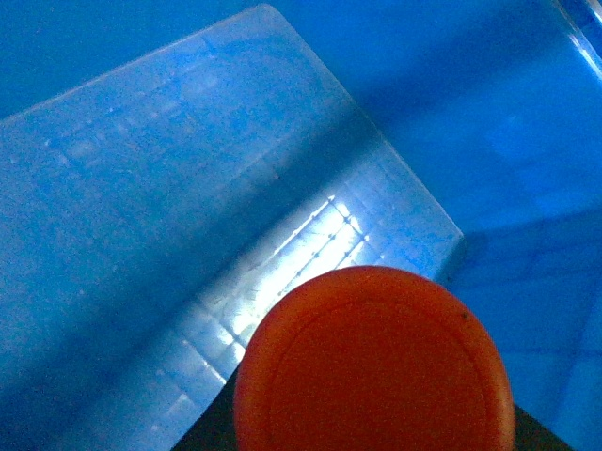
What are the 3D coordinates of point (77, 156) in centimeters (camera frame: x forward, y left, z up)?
(23.0, 14.2, 4.8)

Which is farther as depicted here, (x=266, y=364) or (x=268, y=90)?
(x=268, y=90)

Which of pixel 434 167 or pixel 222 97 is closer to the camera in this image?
pixel 222 97

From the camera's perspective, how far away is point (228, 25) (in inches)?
11.87

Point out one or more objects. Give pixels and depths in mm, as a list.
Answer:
- red-capped mushroom push button (373, 362): 64 mm

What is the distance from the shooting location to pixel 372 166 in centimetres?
33.6

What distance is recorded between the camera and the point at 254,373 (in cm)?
6.4

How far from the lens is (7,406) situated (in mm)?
189

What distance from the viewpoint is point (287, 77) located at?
0.32 metres

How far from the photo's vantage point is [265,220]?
0.28 m

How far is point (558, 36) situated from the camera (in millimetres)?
223

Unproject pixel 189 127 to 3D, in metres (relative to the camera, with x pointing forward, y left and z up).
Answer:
(0.269, 0.086, 0.077)

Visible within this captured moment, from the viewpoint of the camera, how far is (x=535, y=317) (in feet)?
0.75

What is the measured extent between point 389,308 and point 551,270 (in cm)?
23.7

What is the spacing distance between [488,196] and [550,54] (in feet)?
0.39

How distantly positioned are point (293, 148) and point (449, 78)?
0.13 meters

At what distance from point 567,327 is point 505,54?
0.17 m

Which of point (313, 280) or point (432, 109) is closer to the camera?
point (313, 280)
